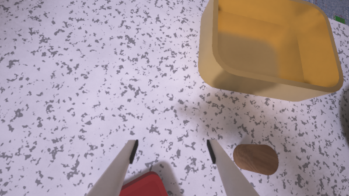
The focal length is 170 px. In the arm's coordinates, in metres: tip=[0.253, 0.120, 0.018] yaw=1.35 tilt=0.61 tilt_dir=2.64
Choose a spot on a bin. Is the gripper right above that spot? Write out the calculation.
Bin: at (267, 45)
Where the gripper would land, going straight down: (158, 142)
Offset right in the picture: about 0.175 m
Offset up in the picture: about 0.149 m
Picture right, in the arm's axes = (cos(yaw), sin(yaw)) = (cos(1.35), sin(1.35)) = (0.219, 0.976)
Picture up, in the arm's axes = (-sin(yaw), cos(yaw)) = (-0.976, 0.219)
Move = offset right * picture right + offset up * picture up = 0.175 * (0.219, 0.976) + 0.149 * (-0.976, 0.219) = (-0.107, 0.203) m
Target = tip + move = (0.253, 0.120) + (-0.107, 0.203) = (0.146, 0.323) m
Length of the move = sqrt((-0.107)^2 + 0.203^2) = 0.229 m
Lined up (within 0.02 m)? 0.229 >= 0.02, so no
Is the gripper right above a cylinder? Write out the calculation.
Cylinder: at (256, 158)
Where the gripper would land, going straight down: (158, 142)
Offset right in the picture: about 0.097 m
Offset up in the picture: about -0.017 m
Picture right, in the arm's axes = (cos(yaw), sin(yaw)) = (cos(1.35), sin(1.35)) = (0.219, 0.976)
Picture up, in the arm's axes = (-sin(yaw), cos(yaw)) = (-0.976, 0.219)
Move = offset right * picture right + offset up * picture up = 0.097 * (0.219, 0.976) + (-0.017) * (-0.976, 0.219) = (0.038, 0.091) m
Target = tip + move = (0.253, 0.120) + (0.038, 0.091) = (0.291, 0.211) m
Length of the move = sqrt(0.038^2 + 0.091^2) = 0.099 m
Lined up (within 0.02 m)? 0.099 >= 0.02, so no
